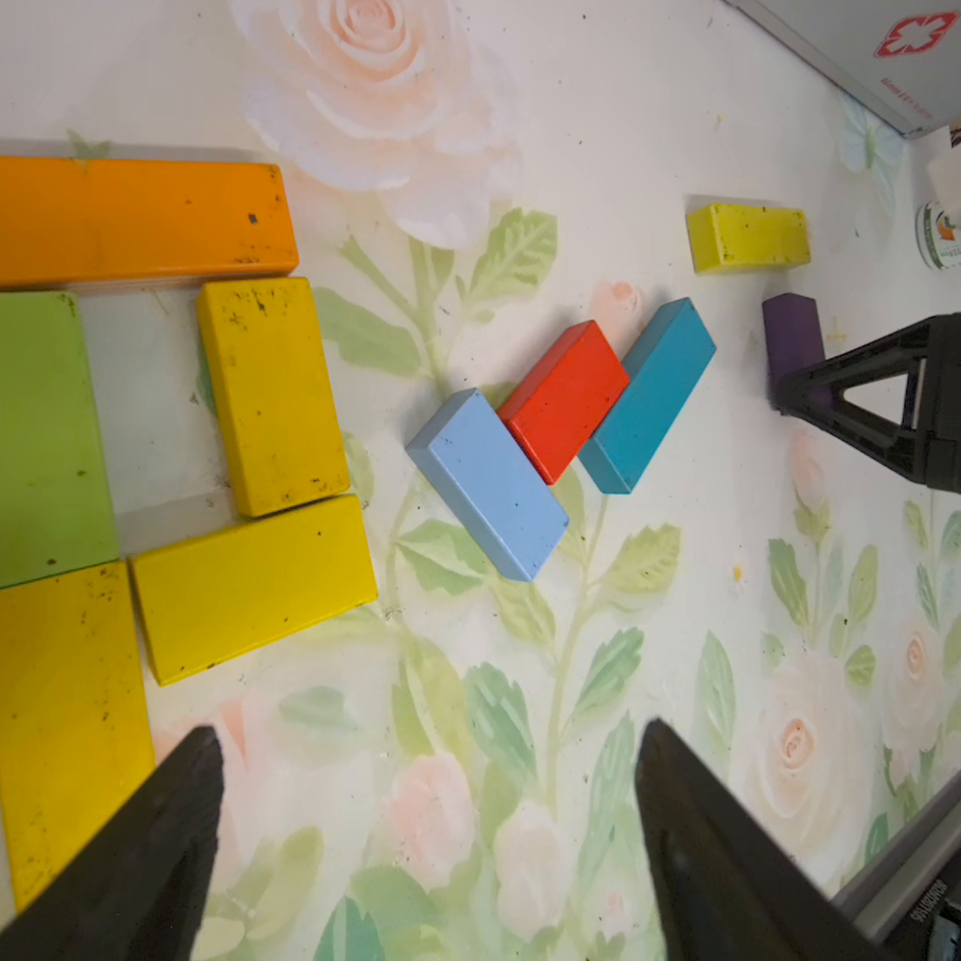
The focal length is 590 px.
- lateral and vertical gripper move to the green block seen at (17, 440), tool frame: 9.2 centimeters left / 2.8 centimeters up.
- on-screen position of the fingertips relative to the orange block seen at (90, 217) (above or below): Below.
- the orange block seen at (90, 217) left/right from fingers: 8.3 centimeters left.
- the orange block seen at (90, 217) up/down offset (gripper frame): 6.7 centimeters up.
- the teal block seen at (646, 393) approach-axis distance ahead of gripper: 16.0 centimeters.
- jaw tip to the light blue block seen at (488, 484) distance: 10.7 centimeters.
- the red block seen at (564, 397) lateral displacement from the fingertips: 4.8 centimeters right.
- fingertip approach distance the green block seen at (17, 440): 5.2 centimeters.
